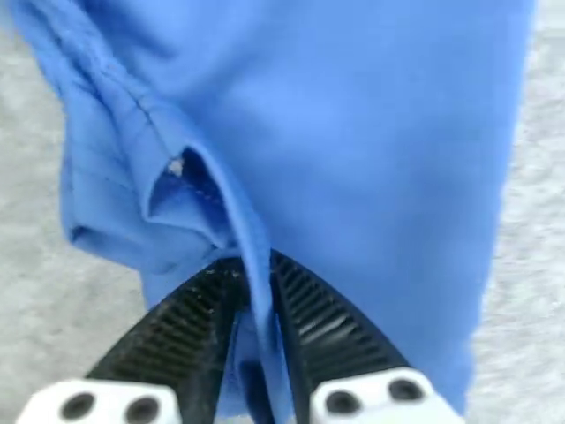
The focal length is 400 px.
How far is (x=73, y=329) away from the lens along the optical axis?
164 millimetres

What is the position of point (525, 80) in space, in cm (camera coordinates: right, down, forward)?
(8.1, -4.1, 13.1)

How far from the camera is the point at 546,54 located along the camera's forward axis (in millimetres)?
128

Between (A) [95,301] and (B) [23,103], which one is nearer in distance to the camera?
(B) [23,103]

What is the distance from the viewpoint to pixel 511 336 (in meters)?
0.19

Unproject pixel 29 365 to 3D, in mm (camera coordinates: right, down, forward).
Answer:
(-106, 67, 171)

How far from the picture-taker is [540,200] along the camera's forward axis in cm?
15.3

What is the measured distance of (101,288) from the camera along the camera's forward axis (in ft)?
0.51

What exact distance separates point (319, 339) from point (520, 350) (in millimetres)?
151

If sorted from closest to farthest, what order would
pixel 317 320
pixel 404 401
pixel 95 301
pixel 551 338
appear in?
1. pixel 404 401
2. pixel 317 320
3. pixel 95 301
4. pixel 551 338

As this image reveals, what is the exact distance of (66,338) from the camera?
16.6cm

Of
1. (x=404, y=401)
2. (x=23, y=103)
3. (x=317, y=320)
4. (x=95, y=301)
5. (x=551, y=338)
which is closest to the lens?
(x=404, y=401)

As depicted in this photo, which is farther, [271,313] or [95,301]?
[95,301]

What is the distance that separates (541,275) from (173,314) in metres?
0.15

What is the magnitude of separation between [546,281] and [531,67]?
0.09m

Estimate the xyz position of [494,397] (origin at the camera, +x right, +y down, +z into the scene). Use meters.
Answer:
(0.111, 0.097, 0.206)

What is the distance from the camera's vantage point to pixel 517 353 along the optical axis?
192 mm

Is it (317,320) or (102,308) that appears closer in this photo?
(317,320)

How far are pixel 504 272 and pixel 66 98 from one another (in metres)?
0.17

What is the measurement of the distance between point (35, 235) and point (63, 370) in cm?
6.8

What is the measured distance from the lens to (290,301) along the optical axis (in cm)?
10.4

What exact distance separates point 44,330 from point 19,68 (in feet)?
0.34

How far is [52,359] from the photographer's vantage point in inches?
6.73
